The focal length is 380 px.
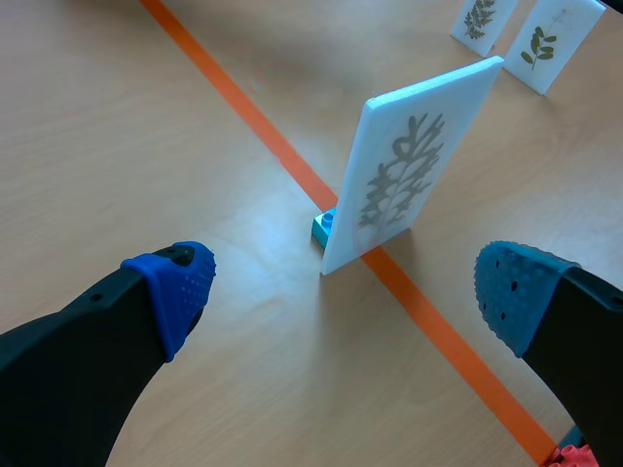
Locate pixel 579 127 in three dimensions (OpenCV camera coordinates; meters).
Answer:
(0.284, -0.122, 0.405)

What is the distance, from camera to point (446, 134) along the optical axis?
0.221 m

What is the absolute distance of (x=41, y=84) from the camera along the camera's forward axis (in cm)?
33.9

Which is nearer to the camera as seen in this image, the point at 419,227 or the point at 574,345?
the point at 574,345

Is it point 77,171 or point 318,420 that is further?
point 77,171

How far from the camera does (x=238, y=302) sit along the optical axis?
26.2cm

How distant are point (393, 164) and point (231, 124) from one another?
18.7 cm

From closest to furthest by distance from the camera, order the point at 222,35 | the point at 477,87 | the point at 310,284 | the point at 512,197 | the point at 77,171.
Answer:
the point at 477,87, the point at 310,284, the point at 77,171, the point at 512,197, the point at 222,35

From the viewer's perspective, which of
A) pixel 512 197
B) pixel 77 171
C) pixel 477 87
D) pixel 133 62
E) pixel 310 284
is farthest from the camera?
pixel 133 62

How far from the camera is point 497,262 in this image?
0.105 meters

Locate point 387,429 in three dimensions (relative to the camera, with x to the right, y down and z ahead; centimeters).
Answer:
(4.5, 11.5, 23.3)

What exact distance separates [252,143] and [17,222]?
186mm

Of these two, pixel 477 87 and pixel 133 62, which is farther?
pixel 133 62

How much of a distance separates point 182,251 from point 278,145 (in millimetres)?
248

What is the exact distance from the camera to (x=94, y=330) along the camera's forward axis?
7.5 cm

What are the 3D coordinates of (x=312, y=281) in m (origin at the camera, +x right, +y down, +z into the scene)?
(-0.001, 0.029, 0.276)

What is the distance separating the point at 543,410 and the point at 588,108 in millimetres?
350

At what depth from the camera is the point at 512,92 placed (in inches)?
16.54

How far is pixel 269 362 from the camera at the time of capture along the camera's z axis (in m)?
0.245

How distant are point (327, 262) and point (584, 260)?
0.223 m

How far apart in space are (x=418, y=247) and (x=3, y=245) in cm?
30.0

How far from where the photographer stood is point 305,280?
27.6 cm

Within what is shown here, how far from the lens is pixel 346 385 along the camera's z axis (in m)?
0.243
